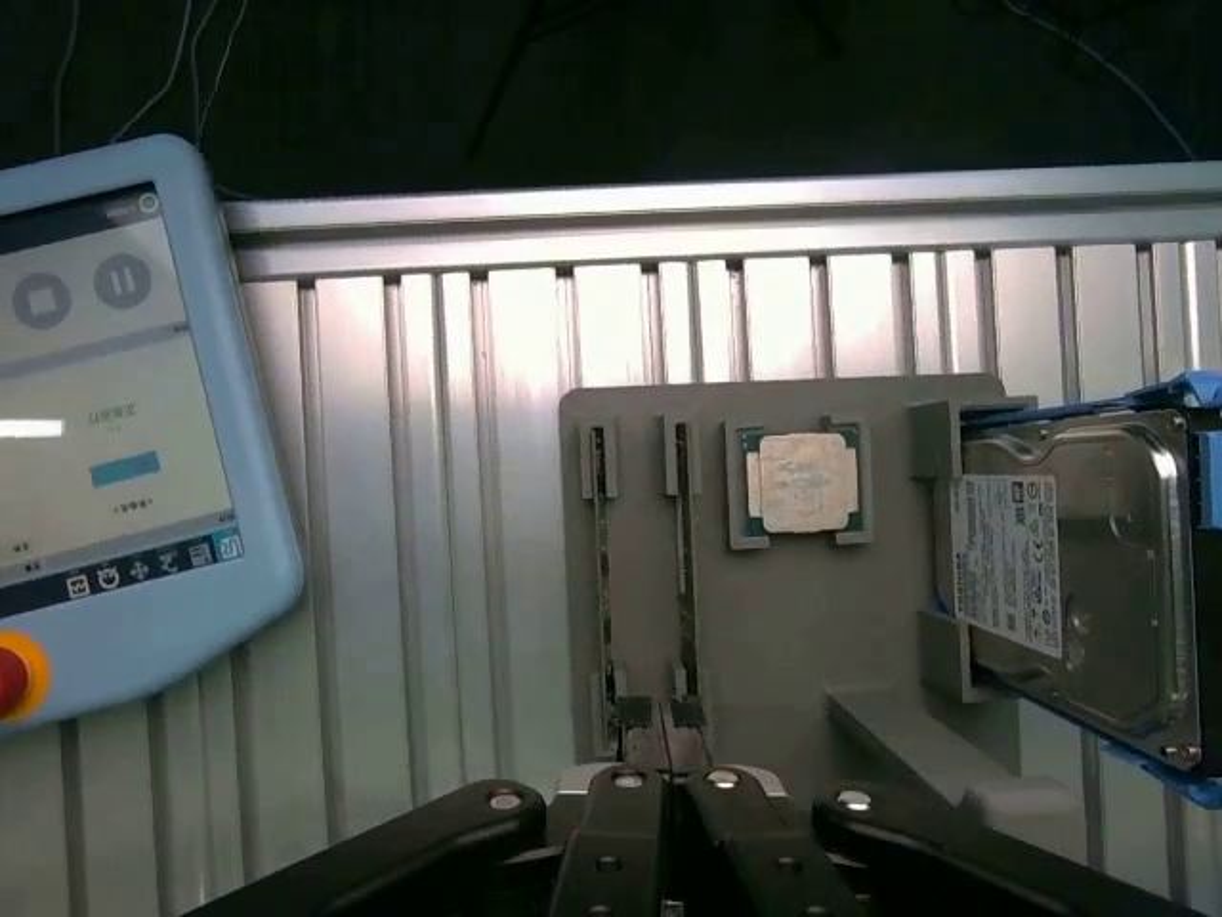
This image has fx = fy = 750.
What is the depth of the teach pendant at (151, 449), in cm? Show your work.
Physical size ≈ 23.1 cm
Edges: (151, 138), (151, 692)
Apparent size = 692 − 138 = 554 px
Distance from the camera = focal length × physical size / apparent size = 750 × 23.1 / 554 = 31.3 cm
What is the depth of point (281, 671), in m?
0.34
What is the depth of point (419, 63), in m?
1.15
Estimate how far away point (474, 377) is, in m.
0.35
